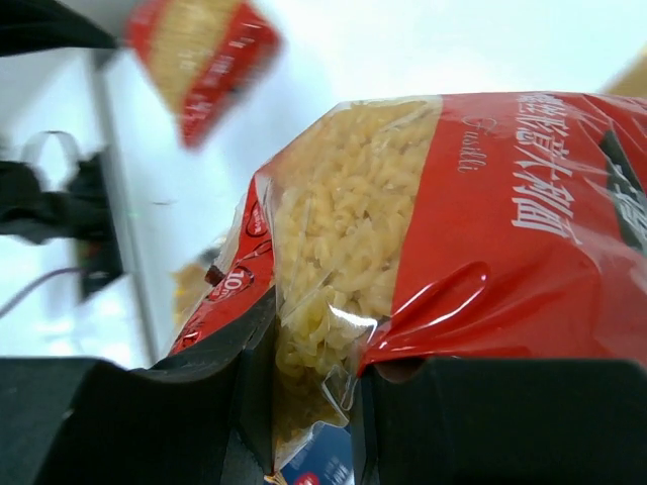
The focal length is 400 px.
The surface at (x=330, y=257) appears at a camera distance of ten centimetres.
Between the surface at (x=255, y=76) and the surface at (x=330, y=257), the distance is forty centimetres.
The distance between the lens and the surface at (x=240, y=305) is twelve centimetres.
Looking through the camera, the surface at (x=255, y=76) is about forty-four centimetres away.
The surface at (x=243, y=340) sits nine centimetres from the camera.
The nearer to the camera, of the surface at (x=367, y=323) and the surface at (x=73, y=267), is the surface at (x=367, y=323).
